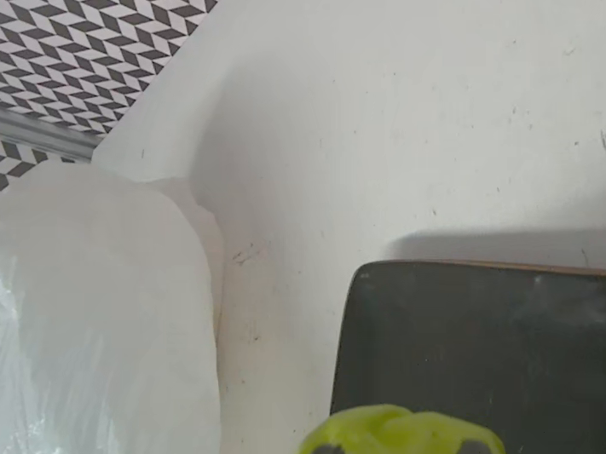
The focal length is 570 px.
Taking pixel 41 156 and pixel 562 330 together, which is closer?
pixel 562 330

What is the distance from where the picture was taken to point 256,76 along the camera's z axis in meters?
0.416

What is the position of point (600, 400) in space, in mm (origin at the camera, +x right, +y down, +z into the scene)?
(81, 43, 159)

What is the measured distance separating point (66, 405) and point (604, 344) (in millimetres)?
197

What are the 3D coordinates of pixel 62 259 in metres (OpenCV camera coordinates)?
(-0.109, 0.011, 0.282)

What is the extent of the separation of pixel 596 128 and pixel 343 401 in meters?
0.141

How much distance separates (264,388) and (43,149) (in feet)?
2.098

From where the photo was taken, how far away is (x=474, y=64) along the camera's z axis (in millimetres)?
231

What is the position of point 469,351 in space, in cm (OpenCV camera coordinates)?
(5.7, 3.8, 20.1)

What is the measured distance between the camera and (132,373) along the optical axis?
0.256 m

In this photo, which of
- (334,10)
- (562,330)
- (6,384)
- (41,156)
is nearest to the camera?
(562,330)

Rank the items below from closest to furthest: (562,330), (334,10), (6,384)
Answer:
(562,330) < (6,384) < (334,10)

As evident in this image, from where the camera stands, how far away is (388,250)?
26.1 cm

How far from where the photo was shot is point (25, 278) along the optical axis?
0.274 metres

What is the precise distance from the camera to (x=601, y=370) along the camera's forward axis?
16.0 centimetres

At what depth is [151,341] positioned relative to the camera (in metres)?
0.267

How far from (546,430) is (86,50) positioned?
2.152 ft

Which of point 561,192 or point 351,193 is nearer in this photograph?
point 561,192

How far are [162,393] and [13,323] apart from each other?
0.072 meters

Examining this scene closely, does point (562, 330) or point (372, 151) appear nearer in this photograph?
point (562, 330)

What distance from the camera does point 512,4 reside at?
0.217m

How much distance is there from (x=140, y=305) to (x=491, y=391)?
159 millimetres

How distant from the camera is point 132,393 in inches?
9.89
